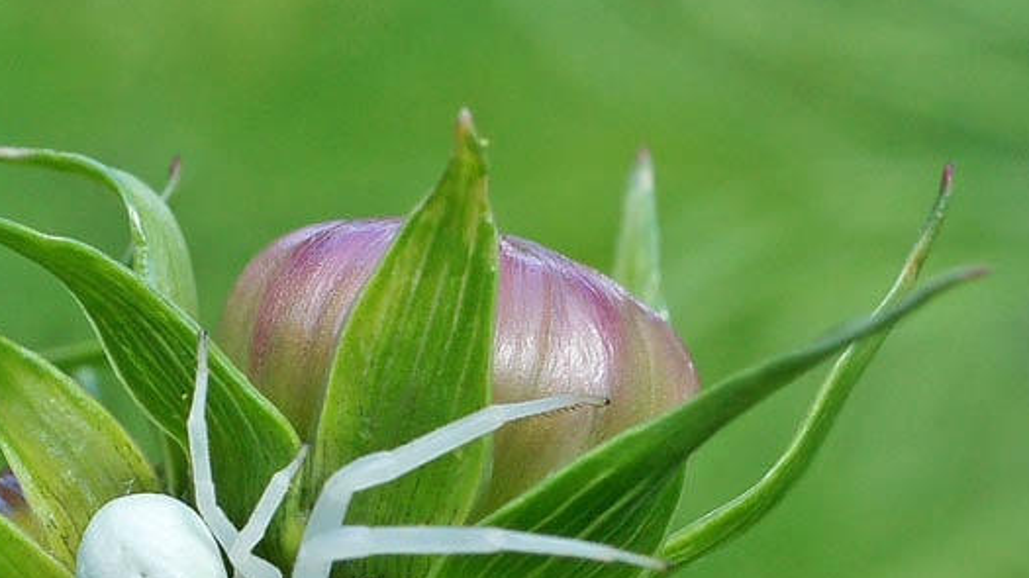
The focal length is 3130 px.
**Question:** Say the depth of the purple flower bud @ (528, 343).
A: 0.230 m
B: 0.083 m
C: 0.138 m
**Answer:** B

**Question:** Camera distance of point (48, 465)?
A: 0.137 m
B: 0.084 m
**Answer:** B

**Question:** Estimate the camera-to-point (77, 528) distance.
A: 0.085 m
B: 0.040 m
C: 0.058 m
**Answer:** A

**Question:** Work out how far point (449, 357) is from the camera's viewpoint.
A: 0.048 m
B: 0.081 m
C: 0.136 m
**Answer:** B

